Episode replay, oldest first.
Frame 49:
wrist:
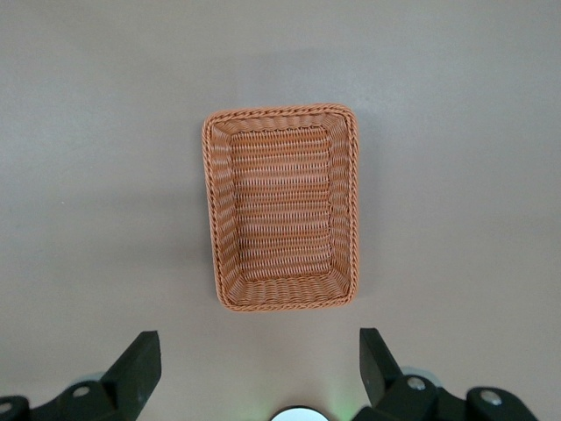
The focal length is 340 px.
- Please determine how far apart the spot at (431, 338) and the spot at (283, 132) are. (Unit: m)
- 0.492 meters
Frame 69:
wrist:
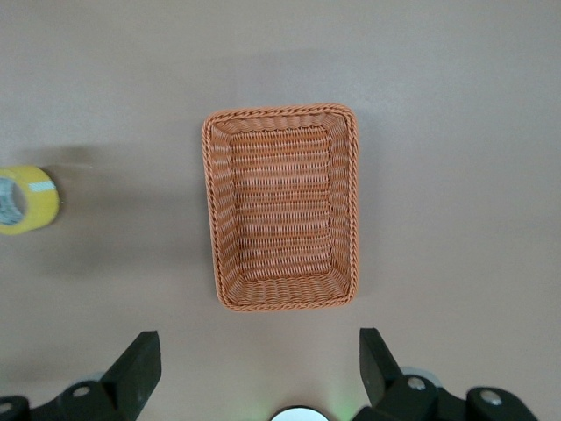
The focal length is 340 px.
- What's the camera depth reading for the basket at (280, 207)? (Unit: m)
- 0.612 meters
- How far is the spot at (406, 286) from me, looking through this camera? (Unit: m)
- 0.642 meters
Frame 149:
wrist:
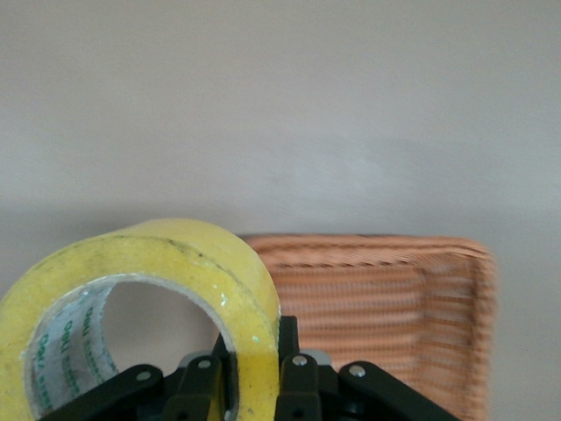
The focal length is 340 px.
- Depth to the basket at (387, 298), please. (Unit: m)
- 0.348 meters
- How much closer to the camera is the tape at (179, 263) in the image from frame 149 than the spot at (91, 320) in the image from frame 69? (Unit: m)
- 0.549 meters
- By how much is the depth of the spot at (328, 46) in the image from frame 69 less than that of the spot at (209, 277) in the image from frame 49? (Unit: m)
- 0.086 meters
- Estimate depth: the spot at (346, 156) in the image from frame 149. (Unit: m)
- 0.340 meters
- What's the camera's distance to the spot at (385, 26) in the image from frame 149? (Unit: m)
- 0.343 meters
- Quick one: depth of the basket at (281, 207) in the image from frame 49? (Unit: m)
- 0.612 meters
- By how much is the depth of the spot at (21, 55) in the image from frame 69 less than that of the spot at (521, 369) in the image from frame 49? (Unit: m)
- 0.105 meters
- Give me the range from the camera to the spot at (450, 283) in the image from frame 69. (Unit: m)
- 0.640 meters
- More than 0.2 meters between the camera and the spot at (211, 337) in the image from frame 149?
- yes
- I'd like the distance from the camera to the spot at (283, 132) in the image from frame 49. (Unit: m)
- 0.584 meters
